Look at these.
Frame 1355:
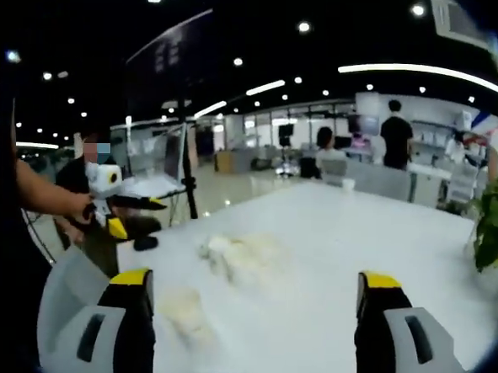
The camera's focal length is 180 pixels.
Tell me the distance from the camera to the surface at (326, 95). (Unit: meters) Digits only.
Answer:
4.9
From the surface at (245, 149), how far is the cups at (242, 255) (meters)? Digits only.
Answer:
5.9
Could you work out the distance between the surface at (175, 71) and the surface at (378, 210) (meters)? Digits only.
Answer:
1.1
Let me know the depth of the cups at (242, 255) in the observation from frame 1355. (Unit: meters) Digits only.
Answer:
0.4
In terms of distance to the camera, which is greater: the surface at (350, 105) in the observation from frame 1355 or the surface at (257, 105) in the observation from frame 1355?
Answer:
surface at (257, 105) in the observation from frame 1355
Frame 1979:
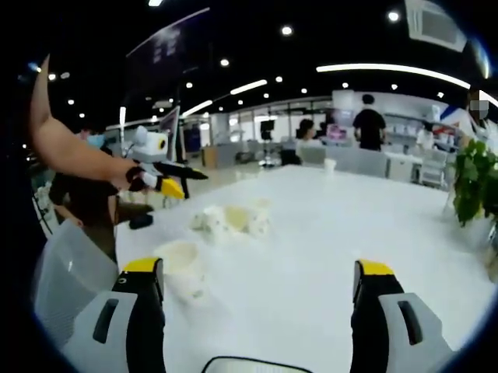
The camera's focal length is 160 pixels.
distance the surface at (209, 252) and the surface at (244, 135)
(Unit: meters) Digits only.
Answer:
6.3
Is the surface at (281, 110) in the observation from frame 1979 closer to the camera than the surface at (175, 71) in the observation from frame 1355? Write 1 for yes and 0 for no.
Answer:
0
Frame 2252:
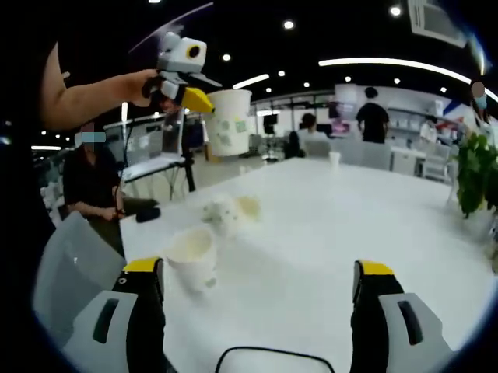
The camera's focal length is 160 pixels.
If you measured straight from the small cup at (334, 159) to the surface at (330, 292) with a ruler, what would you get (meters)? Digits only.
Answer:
0.9
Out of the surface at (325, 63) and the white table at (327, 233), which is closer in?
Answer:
white table at (327, 233)
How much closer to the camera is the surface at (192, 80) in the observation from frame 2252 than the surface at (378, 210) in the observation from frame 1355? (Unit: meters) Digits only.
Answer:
0.4
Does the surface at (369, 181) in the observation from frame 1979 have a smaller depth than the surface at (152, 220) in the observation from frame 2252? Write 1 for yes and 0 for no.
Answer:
0
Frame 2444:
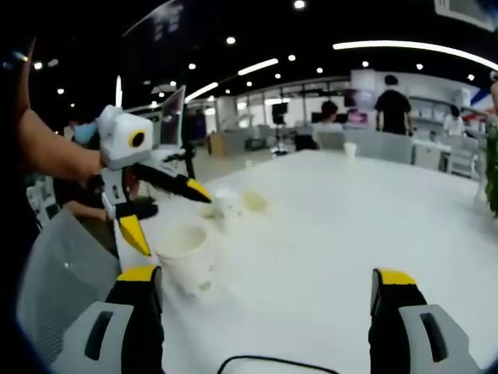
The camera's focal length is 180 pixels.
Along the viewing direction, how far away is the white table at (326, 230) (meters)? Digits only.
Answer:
0.3
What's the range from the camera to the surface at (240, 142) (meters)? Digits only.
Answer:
5.8
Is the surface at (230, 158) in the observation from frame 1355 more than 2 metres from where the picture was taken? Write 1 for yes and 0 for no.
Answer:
1
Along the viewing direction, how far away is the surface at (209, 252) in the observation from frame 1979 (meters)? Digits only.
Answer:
0.3
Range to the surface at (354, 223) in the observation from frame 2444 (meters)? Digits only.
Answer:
0.4
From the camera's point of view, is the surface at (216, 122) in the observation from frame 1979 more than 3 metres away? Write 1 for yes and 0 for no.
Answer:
1
